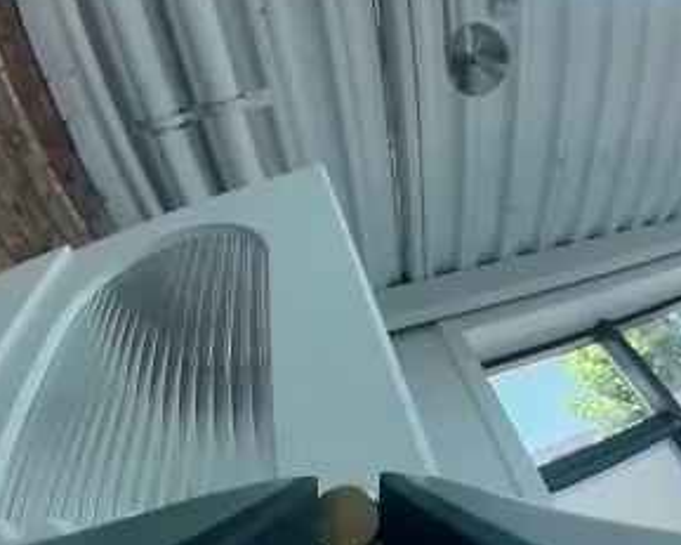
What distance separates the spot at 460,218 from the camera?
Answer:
Roughly 1777 millimeters
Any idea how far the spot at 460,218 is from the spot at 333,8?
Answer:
Roughly 1129 millimeters
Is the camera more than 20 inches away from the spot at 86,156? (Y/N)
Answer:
Y
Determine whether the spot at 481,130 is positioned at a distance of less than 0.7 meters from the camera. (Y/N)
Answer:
N
